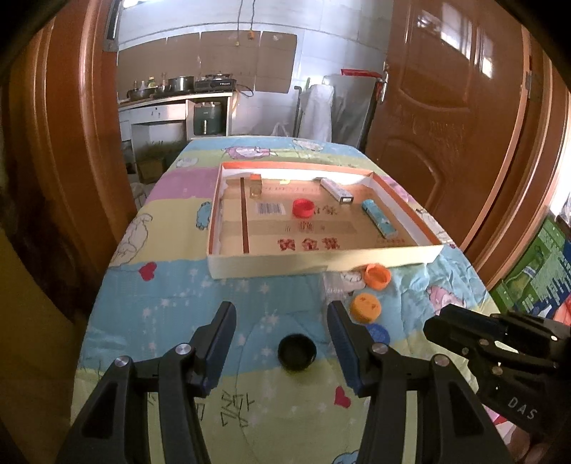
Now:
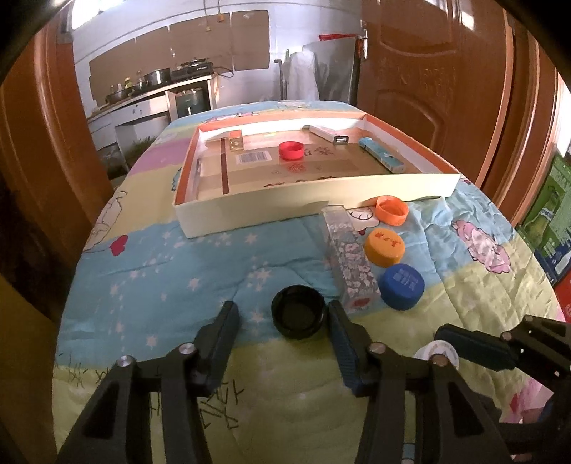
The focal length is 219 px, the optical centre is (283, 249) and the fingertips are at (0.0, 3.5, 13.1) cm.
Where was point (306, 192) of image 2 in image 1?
[311, 260]
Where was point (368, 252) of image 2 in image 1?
[352, 313]
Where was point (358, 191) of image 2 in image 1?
[353, 260]
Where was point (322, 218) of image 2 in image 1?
[321, 280]
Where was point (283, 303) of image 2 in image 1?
[286, 345]
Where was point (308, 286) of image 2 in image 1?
[305, 335]
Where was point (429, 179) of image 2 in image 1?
[414, 252]
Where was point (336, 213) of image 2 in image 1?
[333, 278]
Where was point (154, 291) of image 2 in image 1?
[184, 321]
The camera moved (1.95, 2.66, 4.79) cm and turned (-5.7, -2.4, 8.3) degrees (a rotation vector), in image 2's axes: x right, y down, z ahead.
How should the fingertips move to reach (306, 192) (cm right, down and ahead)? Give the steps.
Match in image 1: (311, 260)
Lens distortion: small
With the camera's turn undone = (311, 260) rotated by (5.7, 2.4, -8.3) degrees = (320, 233)
Shift in y = 233 - 192 = 41 px
Pixels from centre = 233 - 249 = -16 px
Depth = (focal length × move down - pixels from centre × move ahead) / shift = (219 × 2.66 - (-16) × 4.79) / 41 = (582.54 - (-76.64)) / 41 = 659.18 / 41 = 16.1 cm
Right of the camera = (x - centre x) × depth / focal length = (306 - 283) × 16.1 / 219 = 1.7 cm
Down from the camera = (y - centre y) × depth / focal length = (192 - 249) × 16.1 / 219 = -4.2 cm
From the fingertips = (right, down, depth) - fingertips = (1.7, -4.2, 16.1) - (0.0, 3.5, 13.1) = (1.7, -7.7, 3.0) cm
Would closing now pinch that exact spot? no
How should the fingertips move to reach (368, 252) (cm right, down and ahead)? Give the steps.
Match in image 1: (352, 313)
Lens distortion: too large to triangulate
Estimated depth ≈ 14.7 cm
Right of the camera ≈ 6.1 cm
Down from the camera ≈ 0.3 cm
From the fingertips = (right, down, depth) - fingertips = (6.1, 0.3, 14.7) - (0.0, 3.5, 13.1) = (6.1, -3.2, 1.6) cm
Would closing now pinch that exact spot? no
